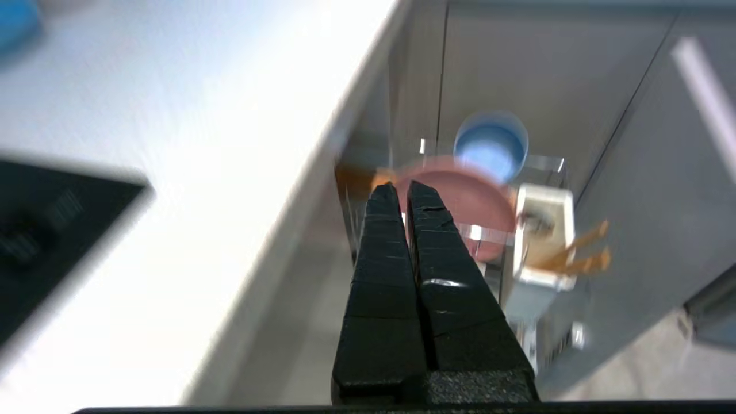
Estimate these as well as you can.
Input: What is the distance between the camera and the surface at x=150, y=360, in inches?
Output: Approximately 7.5 in
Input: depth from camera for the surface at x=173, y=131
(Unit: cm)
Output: Approximately 29.6 cm
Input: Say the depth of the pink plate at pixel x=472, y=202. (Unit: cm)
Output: Approximately 55.6 cm
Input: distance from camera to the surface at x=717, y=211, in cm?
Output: Approximately 35.7 cm
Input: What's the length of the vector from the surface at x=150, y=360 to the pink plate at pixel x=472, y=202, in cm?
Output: Approximately 46.0 cm
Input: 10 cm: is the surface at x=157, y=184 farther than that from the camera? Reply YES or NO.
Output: YES
